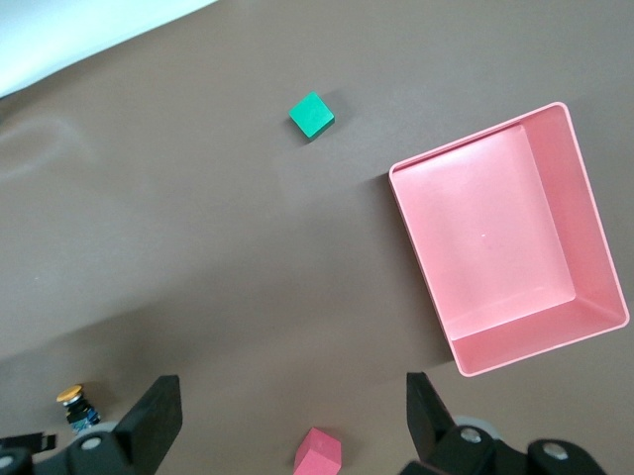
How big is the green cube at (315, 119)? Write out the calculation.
True size: about 5.2 cm
Opposite edges: (300, 102), (324, 130)
Size in the image = sqrt((324 - 300)^2 + (130 - 102)^2) = 37 px
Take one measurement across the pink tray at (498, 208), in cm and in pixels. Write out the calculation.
True size: about 33.4 cm
Opposite edges: (475, 135), (547, 351)
Size in the image = sqrt((547 - 475)^2 + (351 - 135)^2) = 228 px
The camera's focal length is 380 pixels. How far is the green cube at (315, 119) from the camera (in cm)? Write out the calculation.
Distance = focal length * true size / size in the image = 380 * 5.2 / 37 = 53.4 cm
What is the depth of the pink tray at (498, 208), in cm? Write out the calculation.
Distance = focal length * true size / size in the image = 380 * 33.4 / 228 = 55.7 cm
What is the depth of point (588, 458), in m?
0.093
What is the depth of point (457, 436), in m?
0.103
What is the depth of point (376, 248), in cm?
62.7
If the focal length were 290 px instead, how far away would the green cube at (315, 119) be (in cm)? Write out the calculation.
Distance = focal length * true size / size in the image = 290 * 5.2 / 37 = 40.8 cm
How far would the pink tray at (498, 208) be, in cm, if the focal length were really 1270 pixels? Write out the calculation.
Distance = focal length * true size / size in the image = 1270 * 33.4 / 228 = 186.0 cm
